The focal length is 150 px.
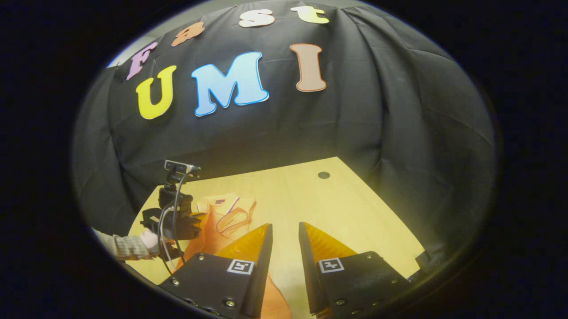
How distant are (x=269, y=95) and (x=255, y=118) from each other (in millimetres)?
140

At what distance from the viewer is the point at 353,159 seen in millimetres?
713

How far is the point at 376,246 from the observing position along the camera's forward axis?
24.9cm

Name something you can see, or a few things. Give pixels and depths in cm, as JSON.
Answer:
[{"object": "black cloth wall", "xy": [364, 119], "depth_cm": 61.5}]

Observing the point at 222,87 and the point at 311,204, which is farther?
the point at 222,87

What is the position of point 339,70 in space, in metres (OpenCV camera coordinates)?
(0.269, -0.517, 0.513)

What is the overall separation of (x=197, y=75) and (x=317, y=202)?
84.1cm

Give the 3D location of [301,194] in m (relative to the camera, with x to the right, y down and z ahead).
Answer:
(0.061, 0.131, 0.514)

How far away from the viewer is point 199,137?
604 mm

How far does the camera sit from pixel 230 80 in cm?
50.6

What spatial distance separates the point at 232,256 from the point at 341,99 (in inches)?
29.03

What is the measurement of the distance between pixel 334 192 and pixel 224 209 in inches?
16.34

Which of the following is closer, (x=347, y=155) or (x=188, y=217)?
(x=188, y=217)

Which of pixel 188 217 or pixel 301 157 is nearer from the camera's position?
pixel 188 217

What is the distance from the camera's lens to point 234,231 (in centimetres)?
36.8

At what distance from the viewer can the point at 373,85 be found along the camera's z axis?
20.69 inches

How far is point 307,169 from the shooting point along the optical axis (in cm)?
67.6

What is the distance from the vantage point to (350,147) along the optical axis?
687mm
